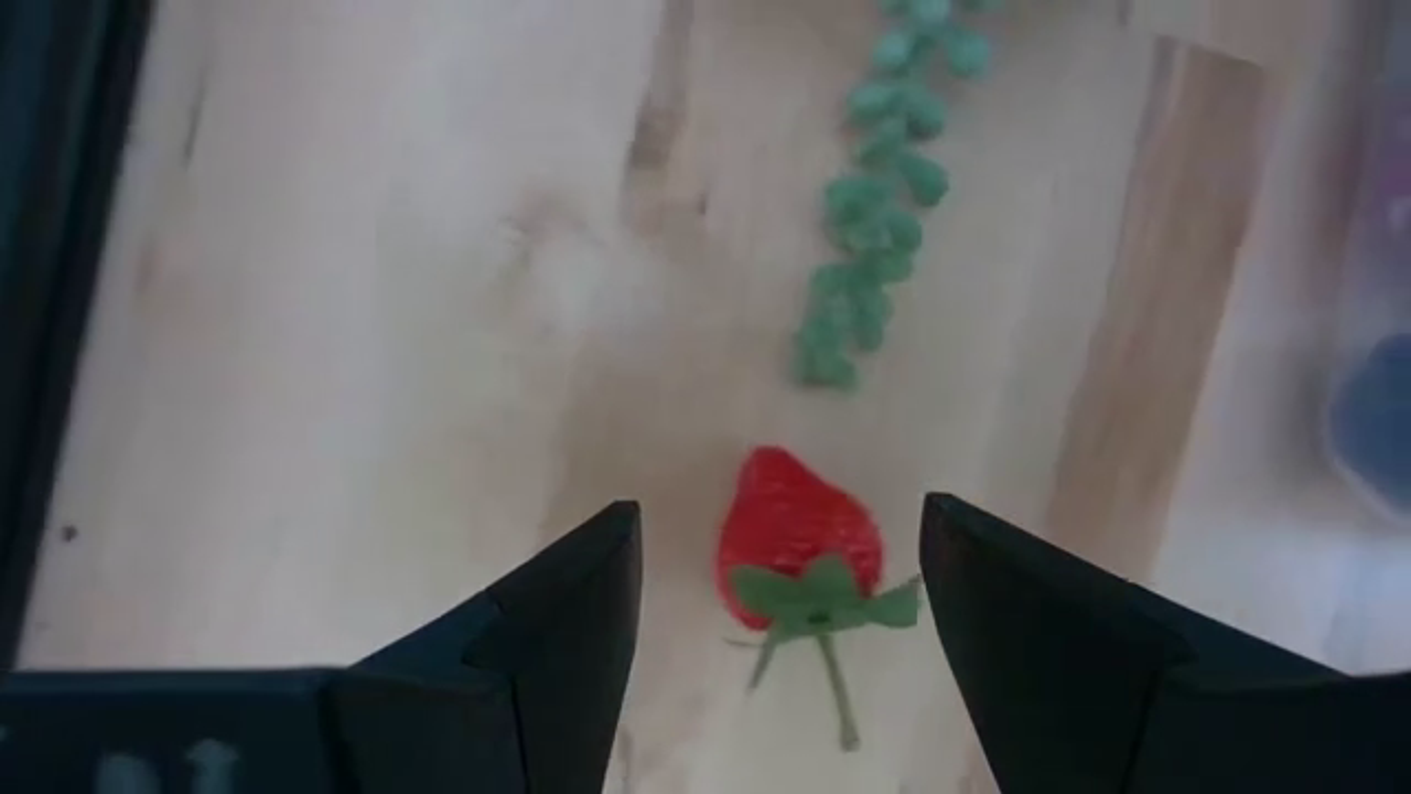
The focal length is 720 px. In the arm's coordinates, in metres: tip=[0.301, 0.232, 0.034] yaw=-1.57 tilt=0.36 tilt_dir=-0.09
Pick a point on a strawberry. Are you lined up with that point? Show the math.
Strawberry: at (801, 539)
Spot straight below the gripper: (767, 512)
Error right in the image ≈ 0.005 m
Error up in the image ≈ -0.004 m
Image right, in the arm's axes = (cos(yaw), sin(yaw)) = (cos(-1.57), sin(-1.57)) = (0.001, -1.000)
Image up, in the arm's axes = (-sin(yaw), cos(yaw)) = (1.000, 0.001)
Move = error right × image right + error up × image up = 0.005 × (0.001, -1.000) + (-0.004) × (1.000, 0.001) = (-0.004, -0.005) m
Target = tip + move = (0.301, 0.232) + (-0.004, -0.005) = (0.297, 0.227) m
Distance to move = √((-0.004)² + (-0.005)²) = 0.006 m
Lined up (within 0.02 m)? 0.006 < 0.02, so yes
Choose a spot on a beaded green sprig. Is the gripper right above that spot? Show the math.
Beaded green sprig: at (894, 186)
Spot straight below the gripper: (767, 512)
Error right in the image ≈ 0.027 m
Error up in the image ≈ 0.063 m
Image right, in the arm's axes = (cos(yaw), sin(yaw)) = (cos(-1.57), sin(-1.57)) = (0.001, -1.000)
Image up, in the arm's axes = (-sin(yaw), cos(yaw)) = (1.000, 0.001)
Move = error right × image right + error up × image up = 0.027 × (0.001, -1.000) + 0.063 × (1.000, 0.001) = (0.063, -0.027) m
Target = tip + move = (0.301, 0.232) + (0.063, -0.027) = (0.364, 0.205) m
Distance to move = √(0.063² + (-0.027)²) = 0.069 m
Lined up (within 0.02 m)? 0.069 ≥ 0.02, so no
